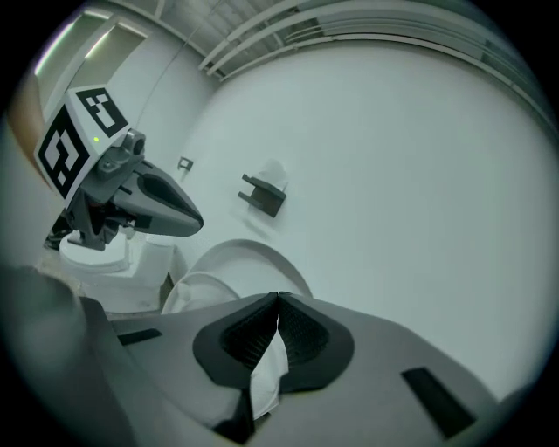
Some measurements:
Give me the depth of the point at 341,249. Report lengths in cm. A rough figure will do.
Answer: Approx. 36cm.
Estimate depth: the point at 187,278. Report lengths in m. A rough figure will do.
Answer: Approx. 0.29m.
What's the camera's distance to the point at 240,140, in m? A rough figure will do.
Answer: Approx. 0.72m.
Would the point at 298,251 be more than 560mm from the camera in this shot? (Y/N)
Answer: N.
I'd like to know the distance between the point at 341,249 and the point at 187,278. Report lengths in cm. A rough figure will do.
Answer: Approx. 43cm.
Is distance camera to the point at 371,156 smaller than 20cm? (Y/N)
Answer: N.
